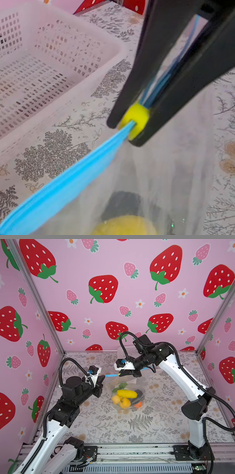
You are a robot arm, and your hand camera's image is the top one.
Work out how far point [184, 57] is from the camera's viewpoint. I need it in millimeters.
140 mm
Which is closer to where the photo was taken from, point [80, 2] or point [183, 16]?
Point [183, 16]
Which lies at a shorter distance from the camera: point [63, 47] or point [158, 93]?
Point [158, 93]
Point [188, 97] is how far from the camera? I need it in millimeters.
134 mm
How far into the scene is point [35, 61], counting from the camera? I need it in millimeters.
648 mm
